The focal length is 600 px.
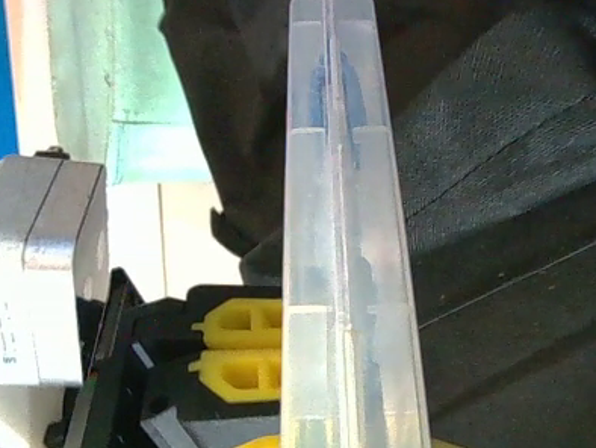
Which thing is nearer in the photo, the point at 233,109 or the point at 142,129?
the point at 233,109

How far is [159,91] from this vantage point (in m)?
0.457

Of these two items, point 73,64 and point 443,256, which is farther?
point 73,64

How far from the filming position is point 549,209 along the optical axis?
0.156m

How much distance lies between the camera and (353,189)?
0.091 meters

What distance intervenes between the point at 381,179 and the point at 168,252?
1.911ft

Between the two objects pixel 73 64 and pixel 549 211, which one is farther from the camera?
pixel 73 64

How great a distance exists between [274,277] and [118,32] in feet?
0.884

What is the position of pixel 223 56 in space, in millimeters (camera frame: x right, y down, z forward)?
(-30, -69, 252)

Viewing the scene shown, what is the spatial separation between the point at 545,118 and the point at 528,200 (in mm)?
26

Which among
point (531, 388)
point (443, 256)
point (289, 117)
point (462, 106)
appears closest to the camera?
point (289, 117)

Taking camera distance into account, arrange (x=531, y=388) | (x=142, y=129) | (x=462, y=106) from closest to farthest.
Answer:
(x=462, y=106), (x=531, y=388), (x=142, y=129)

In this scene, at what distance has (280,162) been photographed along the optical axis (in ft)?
0.794

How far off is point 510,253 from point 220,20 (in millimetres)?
154

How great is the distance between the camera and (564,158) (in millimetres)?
127

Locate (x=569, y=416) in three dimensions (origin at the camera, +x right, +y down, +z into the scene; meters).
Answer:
(0.075, 0.053, 0.155)

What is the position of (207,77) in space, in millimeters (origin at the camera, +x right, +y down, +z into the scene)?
(-38, -62, 262)

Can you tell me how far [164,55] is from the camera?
0.453 meters

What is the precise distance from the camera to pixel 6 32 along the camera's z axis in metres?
0.620

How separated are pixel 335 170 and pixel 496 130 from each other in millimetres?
61

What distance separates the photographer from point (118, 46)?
438 millimetres

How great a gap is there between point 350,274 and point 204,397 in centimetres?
9.6

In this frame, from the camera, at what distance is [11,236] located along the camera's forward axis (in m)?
0.128
